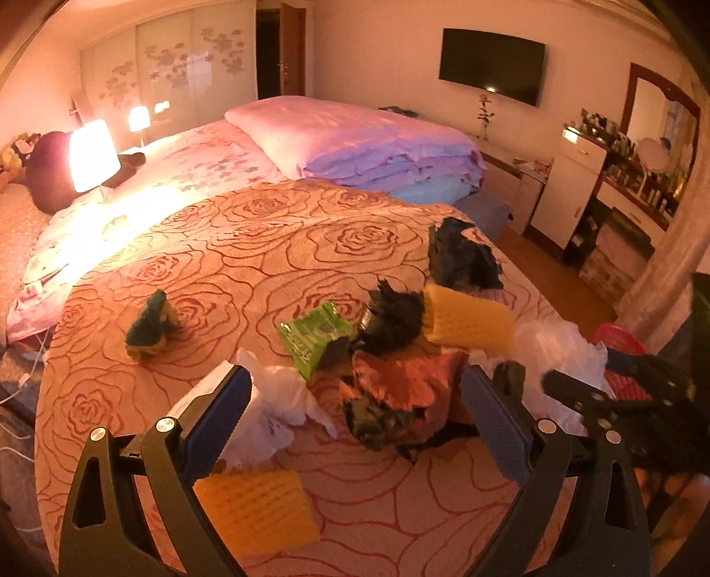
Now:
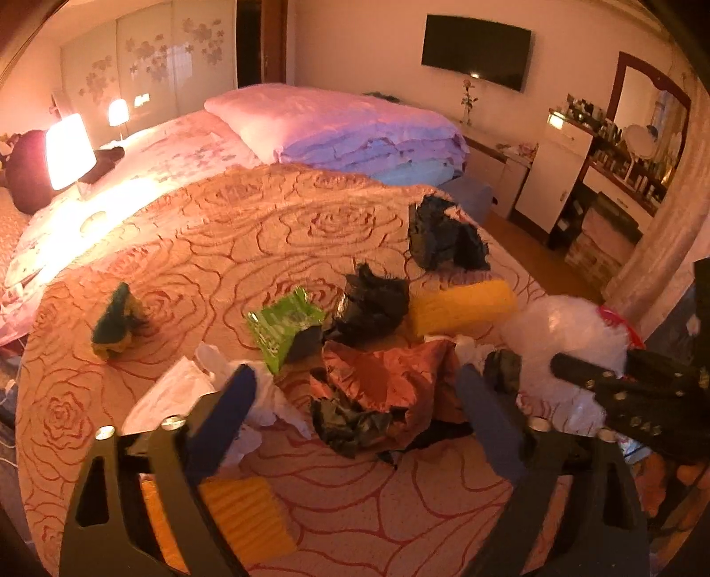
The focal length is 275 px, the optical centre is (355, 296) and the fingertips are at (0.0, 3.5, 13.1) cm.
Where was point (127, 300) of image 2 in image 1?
[164, 307]
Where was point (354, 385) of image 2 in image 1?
[381, 388]
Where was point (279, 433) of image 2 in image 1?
[308, 433]
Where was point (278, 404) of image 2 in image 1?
[309, 405]
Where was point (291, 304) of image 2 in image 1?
[321, 316]
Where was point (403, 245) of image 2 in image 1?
[422, 263]
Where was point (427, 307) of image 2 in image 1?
[444, 322]
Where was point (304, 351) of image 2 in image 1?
[332, 360]
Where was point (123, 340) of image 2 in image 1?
[157, 344]
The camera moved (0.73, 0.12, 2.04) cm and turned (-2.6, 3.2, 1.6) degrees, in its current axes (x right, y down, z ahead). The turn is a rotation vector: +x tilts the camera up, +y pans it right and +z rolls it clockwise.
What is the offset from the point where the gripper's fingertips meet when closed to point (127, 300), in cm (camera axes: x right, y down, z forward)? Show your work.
Same point in image 1: (164, 307)
Lens distortion: too large to triangulate
Depth by eye ≈ 15.7 cm
Right of the camera ≈ -17.5 cm
Down from the camera ≈ 0.3 cm
Offset = (right, down, depth) - fingertips = (-17.5, 0.3, 15.7) - (0.0, 3.5, 13.1) = (-17.5, -3.2, 2.6) cm
Between the fingers? no
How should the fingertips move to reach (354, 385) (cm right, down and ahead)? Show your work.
Same point in image 1: (381, 388)
Lens distortion: small
With the camera's turn undone = (381, 388) rotated by (2.6, -3.2, -1.6) degrees = (368, 373)
Disparity in x = 368 - 354 = 14 px
Pixels from centre = 368 - 355 = 13 px
Depth = (focal length × move right - pixels from centre × move ahead) / disparity = (275 × 0.73 - 13 × 2.04) / 14 = (200.75 - 26.52) / 14 = 174.23 / 14 = 12.4 cm
Right of the camera ≈ 0.0 cm
Down from the camera ≈ 4.2 cm
Offset = (right, down, depth) - fingertips = (0.0, 4.2, 12.4) - (0.0, 3.5, 13.1) = (0.0, 0.7, -0.7) cm
Between the fingers? yes
